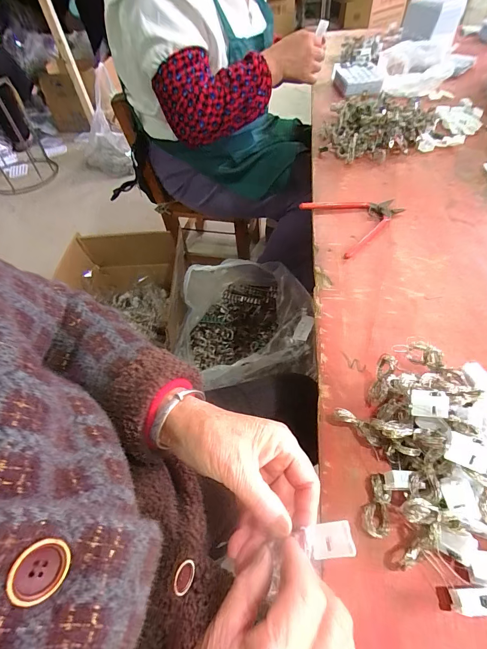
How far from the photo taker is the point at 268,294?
91.4 cm

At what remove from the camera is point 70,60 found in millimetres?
2072

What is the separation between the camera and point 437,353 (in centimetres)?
31.5

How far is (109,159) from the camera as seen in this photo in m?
1.882

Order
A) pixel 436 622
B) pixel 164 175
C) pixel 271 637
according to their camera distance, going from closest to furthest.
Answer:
pixel 271 637 → pixel 436 622 → pixel 164 175

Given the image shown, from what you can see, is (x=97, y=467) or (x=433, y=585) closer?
(x=97, y=467)

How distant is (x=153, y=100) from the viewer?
27.82 inches

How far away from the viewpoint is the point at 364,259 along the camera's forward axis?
1.478 ft

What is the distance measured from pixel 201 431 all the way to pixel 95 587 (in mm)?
105

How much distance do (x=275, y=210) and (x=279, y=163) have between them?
0.115m

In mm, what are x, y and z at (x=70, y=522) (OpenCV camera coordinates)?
(-79, 90, 149)

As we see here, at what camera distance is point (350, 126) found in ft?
2.208

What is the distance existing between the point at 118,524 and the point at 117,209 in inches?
71.94

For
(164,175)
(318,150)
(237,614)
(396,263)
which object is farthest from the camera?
(164,175)

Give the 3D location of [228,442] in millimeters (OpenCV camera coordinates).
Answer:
(-11, 85, 235)

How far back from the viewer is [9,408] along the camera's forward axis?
16.2 centimetres

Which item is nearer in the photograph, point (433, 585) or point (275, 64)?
point (433, 585)

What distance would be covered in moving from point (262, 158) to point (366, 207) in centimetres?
42.9

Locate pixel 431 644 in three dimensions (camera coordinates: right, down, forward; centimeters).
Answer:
(12.6, 21.4, 21.9)

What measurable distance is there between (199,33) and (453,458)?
82.1 centimetres

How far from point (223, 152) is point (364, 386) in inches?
26.61

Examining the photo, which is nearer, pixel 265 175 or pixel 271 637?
pixel 271 637

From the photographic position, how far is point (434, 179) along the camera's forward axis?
1.857 ft
